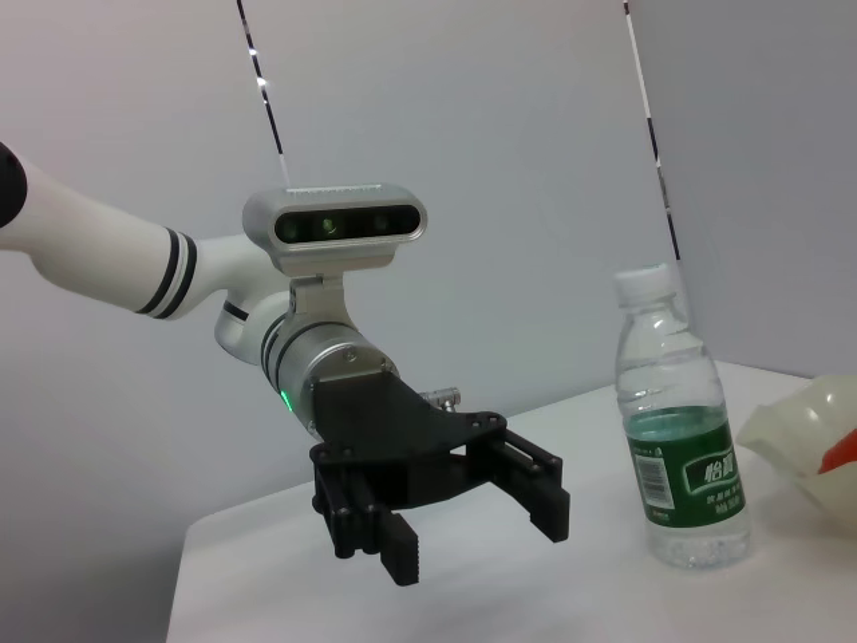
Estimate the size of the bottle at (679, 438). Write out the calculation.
Physical size ≈ 17.7 cm
Endpoints: (642, 268), (707, 567)
Size in the image = √((707 - 642)² + (567 - 268)²) = 306 px
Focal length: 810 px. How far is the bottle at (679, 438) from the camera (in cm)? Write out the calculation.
Distance from the camera = focal length · physical size / size in the image = 810 · 17.7 / 306 = 46.9 cm
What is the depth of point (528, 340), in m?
0.918
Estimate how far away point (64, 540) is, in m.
0.826
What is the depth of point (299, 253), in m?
0.385
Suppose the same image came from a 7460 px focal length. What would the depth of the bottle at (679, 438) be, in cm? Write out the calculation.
Distance from the camera = focal length · physical size / size in the image = 7460 · 17.7 / 306 = 431.5 cm
